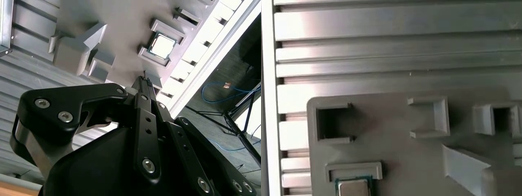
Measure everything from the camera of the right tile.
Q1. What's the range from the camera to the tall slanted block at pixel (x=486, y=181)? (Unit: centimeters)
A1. 17.5 centimeters.

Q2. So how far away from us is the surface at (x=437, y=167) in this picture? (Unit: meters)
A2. 0.308 meters.

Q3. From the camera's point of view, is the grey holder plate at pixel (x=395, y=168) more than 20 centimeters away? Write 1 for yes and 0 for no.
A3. 1

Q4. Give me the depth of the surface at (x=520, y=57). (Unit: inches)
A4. 12.9 inches.

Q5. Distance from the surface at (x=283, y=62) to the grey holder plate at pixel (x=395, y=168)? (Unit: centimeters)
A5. 16.7 centimeters.

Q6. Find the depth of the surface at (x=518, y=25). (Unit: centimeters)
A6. 32.9 centimeters.

